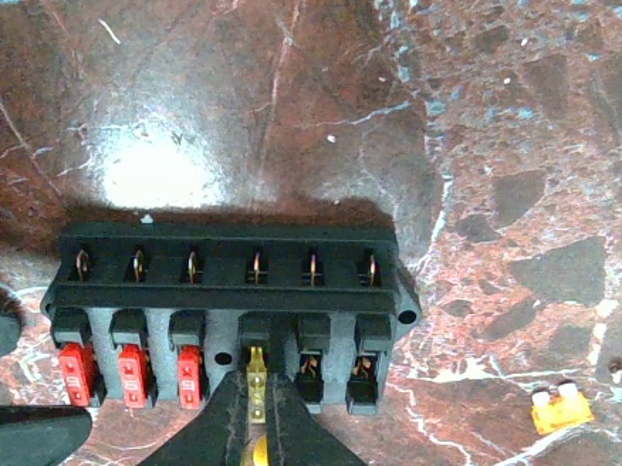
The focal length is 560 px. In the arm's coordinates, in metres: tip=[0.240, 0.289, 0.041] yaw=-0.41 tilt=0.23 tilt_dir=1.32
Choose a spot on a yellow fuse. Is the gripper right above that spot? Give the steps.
Yellow fuse: pixel (567, 409)
Spot straight below the gripper: (249, 311)
Error right in the picture ≈ 0.110 m
Error up in the picture ≈ -0.039 m
Picture right, in the arm's axes = (cos(yaw), sin(yaw)) = (cos(-0.41), sin(-0.41)) = (0.917, -0.399)
Picture up, in the arm's axes = (-sin(yaw), cos(yaw)) = (0.399, 0.917)
Move = error right * picture right + error up * picture up = 0.110 * (0.917, -0.399) + (-0.039) * (0.399, 0.917) = (0.085, -0.080) m
Goal = tip + move = (0.240, 0.289) + (0.085, -0.080) = (0.325, 0.209) m
Length of the move = sqrt(0.085^2 + (-0.080)^2) = 0.117 m
Lined up (within 0.02 m)? 0.117 >= 0.02, so no
